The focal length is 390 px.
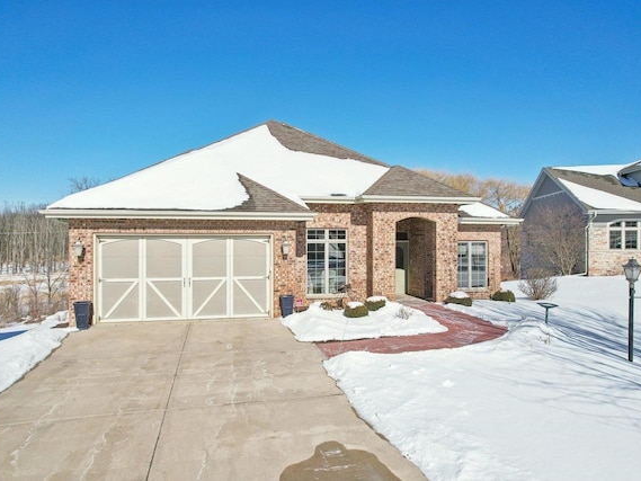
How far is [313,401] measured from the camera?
5.19m

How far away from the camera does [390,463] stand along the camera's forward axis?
148 inches

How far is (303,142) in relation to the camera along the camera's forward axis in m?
16.3

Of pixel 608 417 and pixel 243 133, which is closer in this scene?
pixel 608 417

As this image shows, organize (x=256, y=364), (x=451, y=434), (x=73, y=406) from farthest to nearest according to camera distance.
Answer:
(x=256, y=364) > (x=73, y=406) > (x=451, y=434)

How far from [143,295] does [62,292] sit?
17882 millimetres

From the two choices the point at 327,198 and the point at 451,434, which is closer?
the point at 451,434

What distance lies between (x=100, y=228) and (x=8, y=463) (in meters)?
7.04

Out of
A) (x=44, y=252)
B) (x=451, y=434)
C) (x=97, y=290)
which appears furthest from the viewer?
(x=44, y=252)

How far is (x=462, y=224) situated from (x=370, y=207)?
148 inches

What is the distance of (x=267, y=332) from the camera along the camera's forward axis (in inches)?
356

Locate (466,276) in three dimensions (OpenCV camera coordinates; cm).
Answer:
(519, 128, 1395)

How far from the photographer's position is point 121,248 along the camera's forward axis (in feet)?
32.6

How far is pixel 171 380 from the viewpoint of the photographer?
6004mm

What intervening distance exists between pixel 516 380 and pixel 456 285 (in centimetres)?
691

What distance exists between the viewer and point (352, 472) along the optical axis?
11.8ft

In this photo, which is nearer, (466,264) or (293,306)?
(293,306)

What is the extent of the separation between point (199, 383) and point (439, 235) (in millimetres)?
8905

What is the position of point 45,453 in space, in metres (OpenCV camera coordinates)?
(-2.81, 2.18, 3.89)

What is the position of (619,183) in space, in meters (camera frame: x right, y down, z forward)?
(17.66, -3.41, 23.52)

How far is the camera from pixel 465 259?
14.0m

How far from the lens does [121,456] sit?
12.6 feet

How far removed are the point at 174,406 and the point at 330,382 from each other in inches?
88.2
